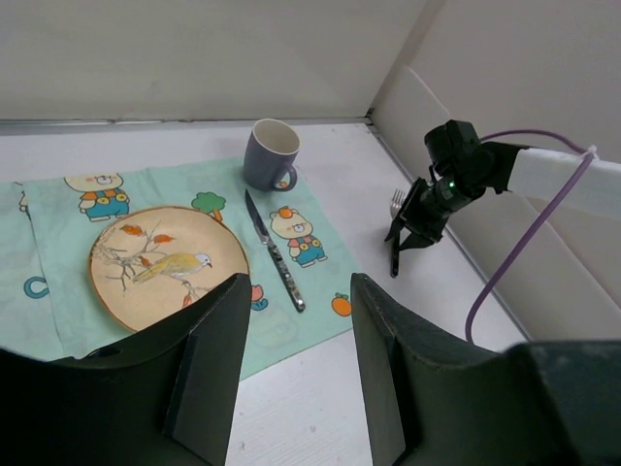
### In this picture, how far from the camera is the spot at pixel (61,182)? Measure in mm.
Around 525 mm

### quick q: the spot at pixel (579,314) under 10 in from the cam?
No

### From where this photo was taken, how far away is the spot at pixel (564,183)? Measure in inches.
Around 17.6 in

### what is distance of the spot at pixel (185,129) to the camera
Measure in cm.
Around 68.1 cm

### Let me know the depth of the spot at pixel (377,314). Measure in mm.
Around 98 mm

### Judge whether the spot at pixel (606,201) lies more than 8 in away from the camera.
Yes

